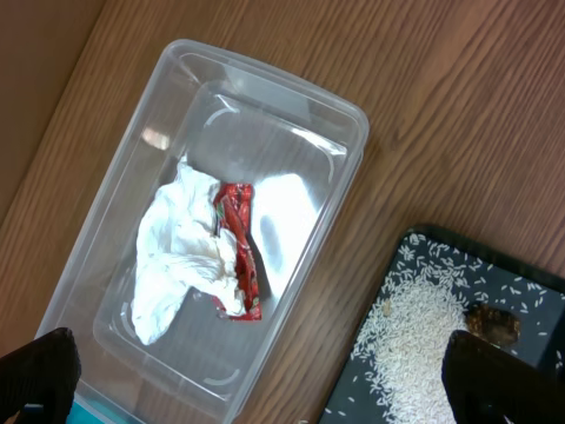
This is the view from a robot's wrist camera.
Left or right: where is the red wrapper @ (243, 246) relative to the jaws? left
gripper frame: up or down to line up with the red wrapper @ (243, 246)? down
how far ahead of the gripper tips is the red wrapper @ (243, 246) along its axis 253 mm
